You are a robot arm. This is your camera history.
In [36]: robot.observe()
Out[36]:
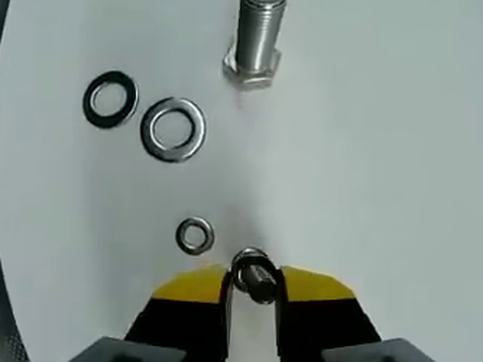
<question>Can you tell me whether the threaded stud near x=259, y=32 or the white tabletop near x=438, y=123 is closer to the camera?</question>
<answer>The threaded stud.</answer>
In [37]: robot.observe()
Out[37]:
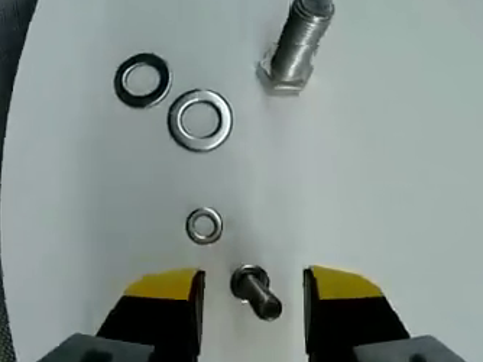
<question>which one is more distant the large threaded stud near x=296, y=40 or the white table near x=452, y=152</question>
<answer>The white table.</answer>
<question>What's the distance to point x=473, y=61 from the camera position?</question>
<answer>Around 0.210 meters.</answer>
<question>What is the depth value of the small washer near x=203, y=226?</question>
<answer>Around 0.164 meters.</answer>
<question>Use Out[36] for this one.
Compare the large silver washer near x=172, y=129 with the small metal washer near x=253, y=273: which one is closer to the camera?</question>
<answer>The small metal washer.</answer>
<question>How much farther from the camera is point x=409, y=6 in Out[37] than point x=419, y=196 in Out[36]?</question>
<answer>0.041 meters.</answer>
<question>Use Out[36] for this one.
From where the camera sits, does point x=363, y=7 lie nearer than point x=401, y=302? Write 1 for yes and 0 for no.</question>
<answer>0</answer>
